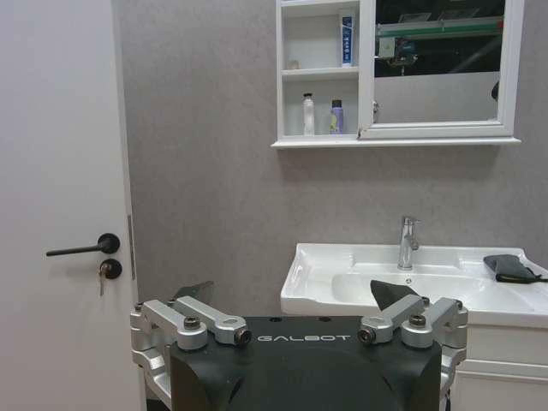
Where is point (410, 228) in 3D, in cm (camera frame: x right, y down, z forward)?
(45.1, 6.0, 112.1)

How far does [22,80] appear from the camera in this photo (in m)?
0.737

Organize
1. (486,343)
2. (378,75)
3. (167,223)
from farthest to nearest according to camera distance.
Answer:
(167,223) > (378,75) > (486,343)

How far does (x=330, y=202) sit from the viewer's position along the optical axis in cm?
124.7

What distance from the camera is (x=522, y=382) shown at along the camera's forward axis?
31.01 inches

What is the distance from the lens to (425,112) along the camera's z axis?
1.089 metres

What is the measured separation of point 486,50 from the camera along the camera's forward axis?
1.023 metres

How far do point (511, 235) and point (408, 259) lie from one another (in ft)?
1.239

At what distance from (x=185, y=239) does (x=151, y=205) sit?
0.192 m

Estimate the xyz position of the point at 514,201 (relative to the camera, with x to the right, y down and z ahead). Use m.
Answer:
(0.824, -0.030, 1.149)

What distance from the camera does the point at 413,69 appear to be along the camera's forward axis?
106.9 centimetres

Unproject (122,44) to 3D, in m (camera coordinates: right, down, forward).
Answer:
(-0.558, -0.603, 1.210)

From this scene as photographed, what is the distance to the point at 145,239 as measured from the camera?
1381mm

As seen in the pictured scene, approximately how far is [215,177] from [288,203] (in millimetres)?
303

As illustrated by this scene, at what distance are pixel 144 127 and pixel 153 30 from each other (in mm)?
361

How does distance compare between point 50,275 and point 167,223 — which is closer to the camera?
point 50,275

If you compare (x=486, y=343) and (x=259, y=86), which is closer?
(x=486, y=343)

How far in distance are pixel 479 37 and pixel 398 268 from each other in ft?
2.549

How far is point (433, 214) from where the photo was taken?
1.196m

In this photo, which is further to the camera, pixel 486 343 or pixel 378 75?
pixel 378 75

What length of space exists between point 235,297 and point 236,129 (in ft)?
2.187

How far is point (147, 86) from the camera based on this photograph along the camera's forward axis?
1287 mm

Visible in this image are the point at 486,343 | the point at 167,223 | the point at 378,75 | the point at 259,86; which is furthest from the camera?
the point at 167,223
